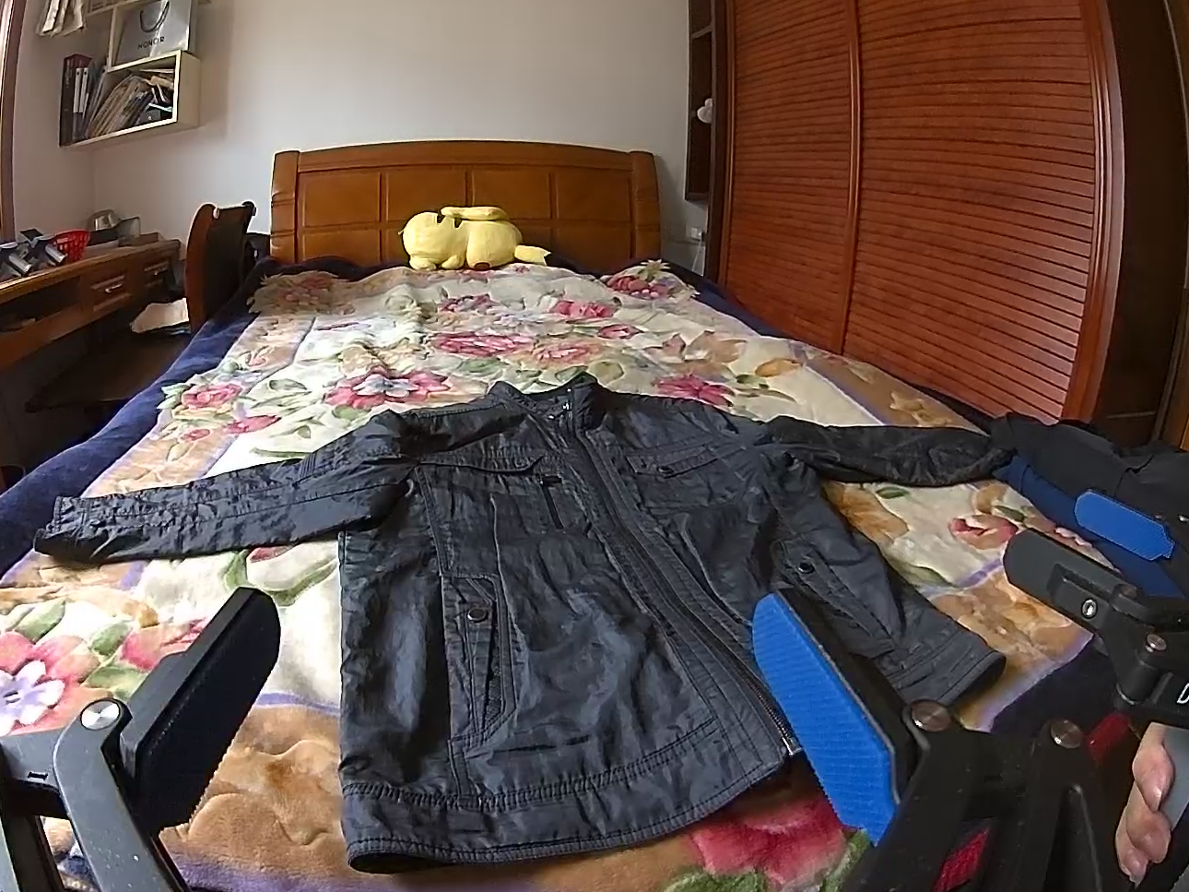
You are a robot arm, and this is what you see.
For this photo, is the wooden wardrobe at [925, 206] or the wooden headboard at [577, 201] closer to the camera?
the wooden wardrobe
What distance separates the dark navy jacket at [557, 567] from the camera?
1.6 feet
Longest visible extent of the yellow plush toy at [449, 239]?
1.3 feet
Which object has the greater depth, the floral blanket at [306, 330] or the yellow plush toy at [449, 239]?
the yellow plush toy
